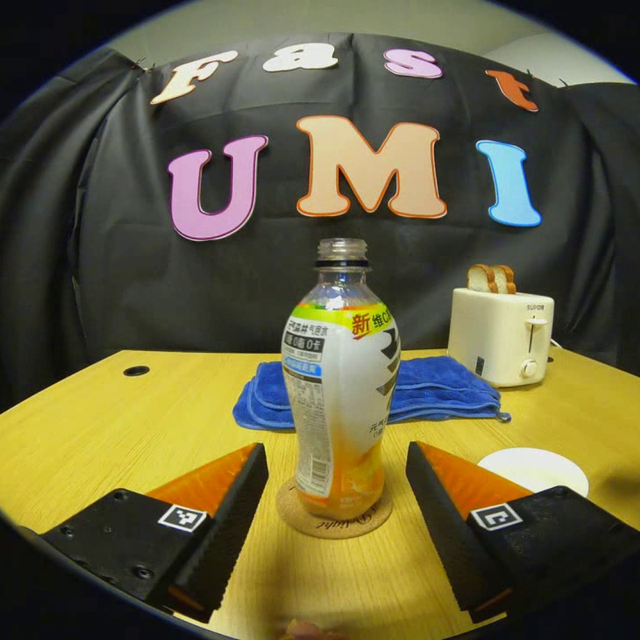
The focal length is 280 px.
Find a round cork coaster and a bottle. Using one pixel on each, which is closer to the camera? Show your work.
Round cork coaster: pixel (321, 527), depth ≈ 14.5 cm
Bottle: pixel (340, 354), depth ≈ 11.4 cm
Comparison: 11.4 < 14.5
Closer: bottle
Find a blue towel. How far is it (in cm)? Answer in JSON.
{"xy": [439, 389], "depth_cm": 33.2}
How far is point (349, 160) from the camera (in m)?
0.553
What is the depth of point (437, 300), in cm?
65.6
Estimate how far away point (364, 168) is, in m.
0.562
